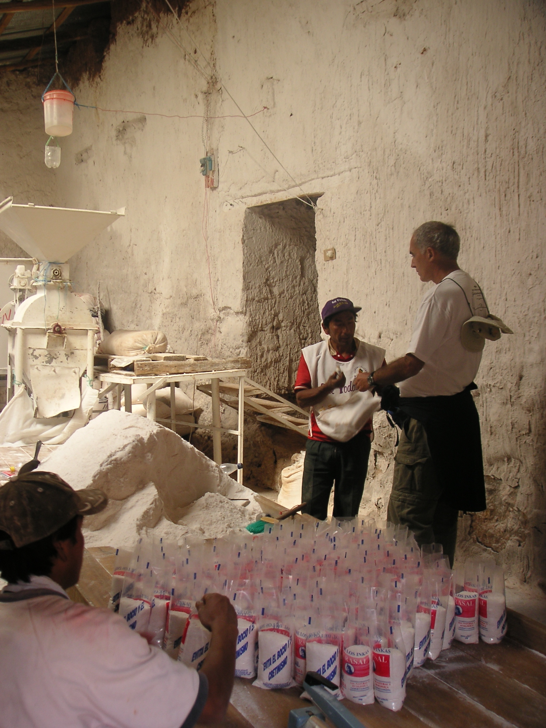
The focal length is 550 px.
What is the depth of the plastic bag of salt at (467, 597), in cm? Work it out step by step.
Endpoints: (467, 561), (467, 643)
Real span ≈ 20.7 cm
Apparent span = 643 - 561 = 82 px
Distance from the camera = focal length * real span / apparent span = 550 * 20.7 / 82 = 138.8 cm
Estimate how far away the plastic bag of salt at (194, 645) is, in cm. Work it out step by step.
Endpoints: (197, 614), (184, 664)
Real span ≈ 11.5 cm
Apparent span = sqrt((197 - 184)^2 + (664 - 614)^2) = 52 px
Distance from the camera = focal length * real span / apparent span = 550 * 11.5 / 52 = 121.6 cm
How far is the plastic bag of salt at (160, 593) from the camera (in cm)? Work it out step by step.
Endpoints: (164, 540), (157, 647)
Real span ≈ 27.4 cm
Apparent span = sqrt((164 - 157)^2 + (647 - 540)^2) = 107 px
Distance from the camera = focal length * real span / apparent span = 550 * 27.4 / 107 = 140.8 cm
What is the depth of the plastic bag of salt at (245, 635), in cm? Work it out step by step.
Endpoints: (239, 580), (248, 678)
Real span ≈ 22.6 cm
Apparent span = sqrt((248 - 239)^2 + (678 - 580)^2) = 98 px
Distance from the camera = focal length * real span / apparent span = 550 * 22.6 / 98 = 126.8 cm
